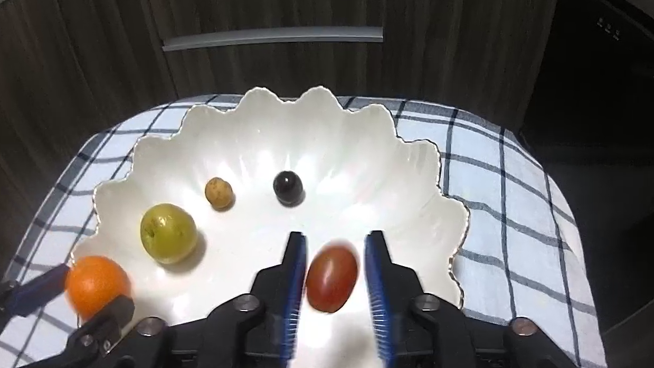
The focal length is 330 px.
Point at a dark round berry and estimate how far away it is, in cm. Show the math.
Position in the image: (287, 186)
Endpoints: (282, 171), (294, 205)
Span in the image = sqrt((294 - 282)**2 + (205 - 171)**2) = 36 px
Physical span ~ 3.1 cm
Depth = focal length * physical span / span in the image = 330 * 3.1 / 36 = 28.4 cm
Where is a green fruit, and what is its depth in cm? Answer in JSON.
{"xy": [167, 228], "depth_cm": 21.8}
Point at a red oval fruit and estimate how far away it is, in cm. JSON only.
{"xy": [331, 276], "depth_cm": 10.7}
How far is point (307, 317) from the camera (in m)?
0.210
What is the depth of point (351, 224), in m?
0.267
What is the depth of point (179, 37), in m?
0.756
